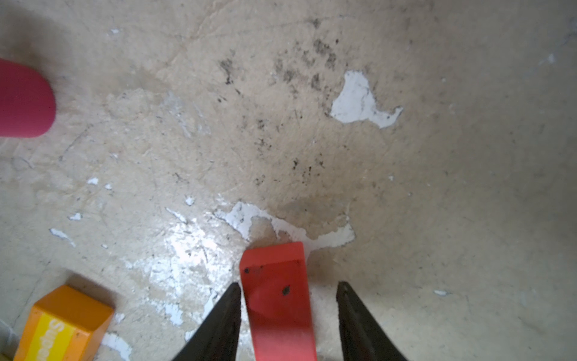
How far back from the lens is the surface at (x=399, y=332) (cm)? about 11.0 cm
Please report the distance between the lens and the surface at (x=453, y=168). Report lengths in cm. about 9.6 cm
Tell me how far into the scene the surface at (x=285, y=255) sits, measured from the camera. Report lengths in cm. about 9.1 cm
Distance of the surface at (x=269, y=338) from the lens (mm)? about 89 mm
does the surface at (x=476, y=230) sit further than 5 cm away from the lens yes
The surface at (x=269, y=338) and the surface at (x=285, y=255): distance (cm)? about 3.5 cm
